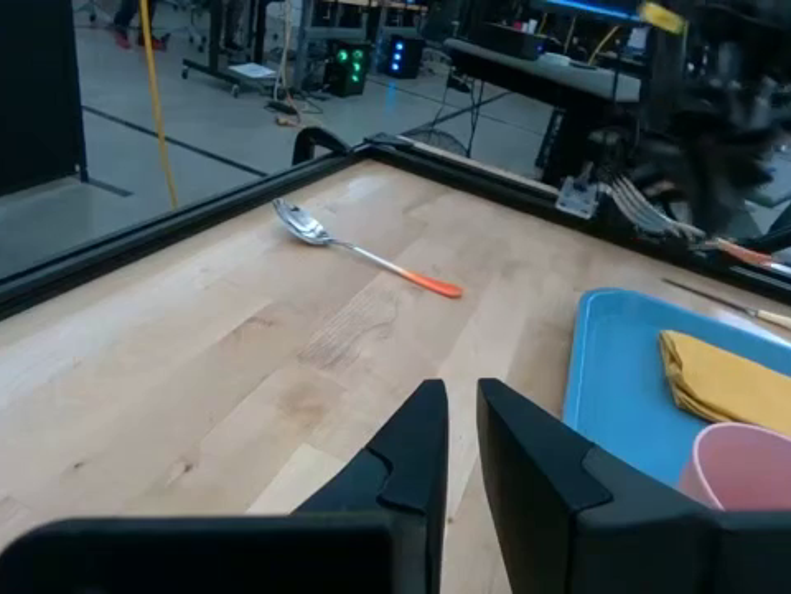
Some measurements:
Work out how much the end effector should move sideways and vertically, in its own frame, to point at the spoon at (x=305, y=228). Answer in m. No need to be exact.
0.11 m to the left, 0.05 m down.

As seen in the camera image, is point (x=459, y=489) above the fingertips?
No.

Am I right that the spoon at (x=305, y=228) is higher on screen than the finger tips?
Yes.

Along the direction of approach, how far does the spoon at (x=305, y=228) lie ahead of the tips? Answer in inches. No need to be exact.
About 16 in.

